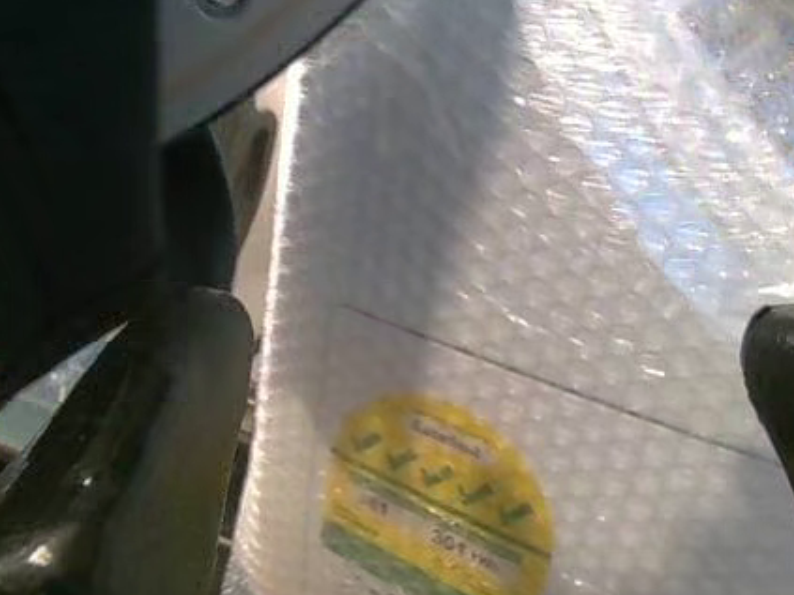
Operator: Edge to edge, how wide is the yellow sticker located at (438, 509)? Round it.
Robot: Approximately 8 centimeters.
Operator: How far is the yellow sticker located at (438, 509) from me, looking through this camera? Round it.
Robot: Approximately 25 centimeters.
